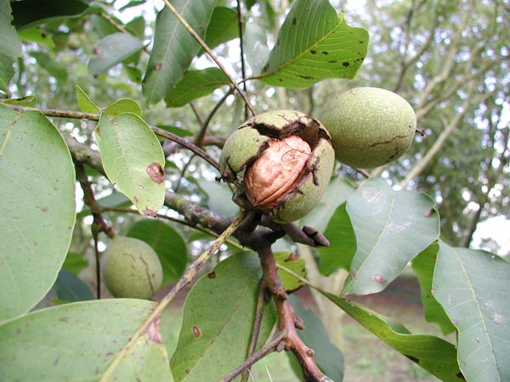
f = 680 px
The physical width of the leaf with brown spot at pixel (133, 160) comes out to 0.025m.
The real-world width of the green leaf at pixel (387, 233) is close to 0.039m.
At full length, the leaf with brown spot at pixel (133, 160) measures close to 0.044m.
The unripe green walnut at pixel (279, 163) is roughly 0.046m across.
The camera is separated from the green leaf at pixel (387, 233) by 0.310m.
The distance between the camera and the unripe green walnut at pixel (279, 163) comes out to 0.282m.
